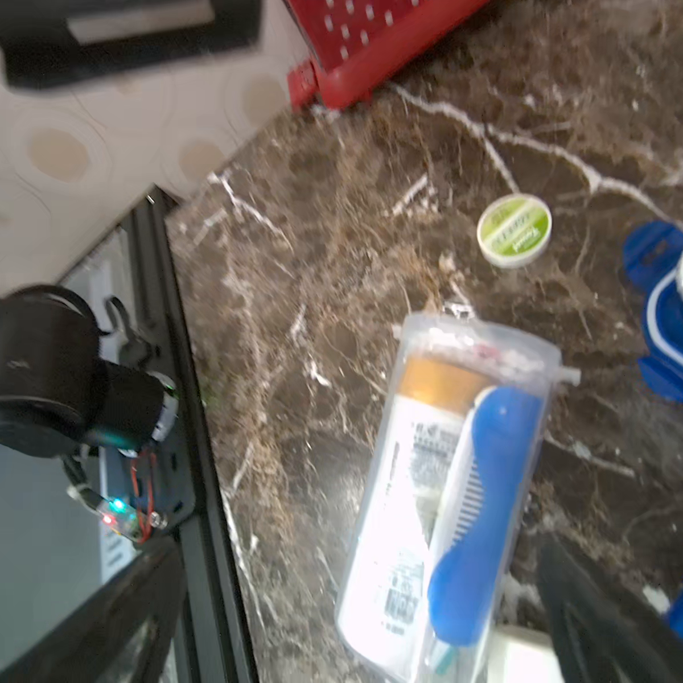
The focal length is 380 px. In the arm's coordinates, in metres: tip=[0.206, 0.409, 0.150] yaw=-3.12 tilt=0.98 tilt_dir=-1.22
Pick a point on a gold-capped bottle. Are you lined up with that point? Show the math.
Gold-capped bottle: pixel (406, 491)
Going straight down, the gripper lands at: (438, 549)
Gap right in the picture ≈ -0.012 m
Gap up in the picture ≈ 0.020 m
Picture right, in the arm's axes = (cos(yaw), sin(yaw)) = (cos(-3.12), sin(-3.12)) = (-1.000, -0.022)
Picture up, in the arm's axes = (-sin(yaw), cos(yaw)) = (0.022, -1.000)
Move = gap right * picture right + gap up * picture up = -0.012 * (-1.000, -0.022) + 0.020 * (0.022, -1.000) = (0.012, -0.020) m
Goal = tip + move = (0.206, 0.409) + (0.012, -0.020) = (0.218, 0.389) m
Length of the move = sqrt(0.012^2 + (-0.020)^2) = 0.023 m
Lined up (within 0.02 m)? 0.023 >= 0.02, so no
